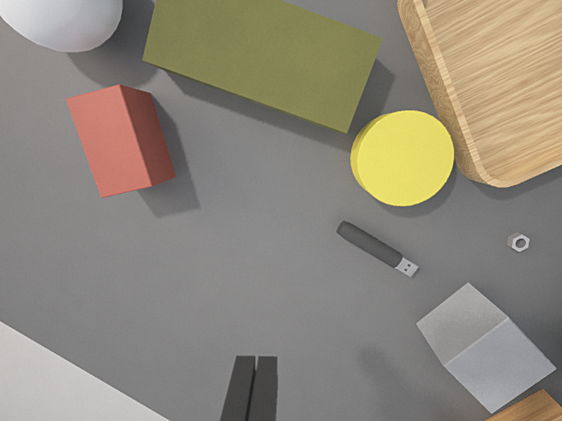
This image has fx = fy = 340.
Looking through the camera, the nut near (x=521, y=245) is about 20.7 centimetres away.
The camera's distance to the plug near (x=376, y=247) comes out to 20.1 centimetres.
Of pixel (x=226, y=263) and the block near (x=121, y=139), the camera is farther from pixel (x=226, y=263).
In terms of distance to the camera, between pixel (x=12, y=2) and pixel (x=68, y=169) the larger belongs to pixel (x=68, y=169).
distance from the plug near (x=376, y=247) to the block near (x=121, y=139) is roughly 15.2 centimetres
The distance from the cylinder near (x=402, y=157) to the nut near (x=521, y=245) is 10.2 centimetres.
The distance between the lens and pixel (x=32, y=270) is 22.4 centimetres.
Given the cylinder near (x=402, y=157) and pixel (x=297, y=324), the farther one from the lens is pixel (x=297, y=324).
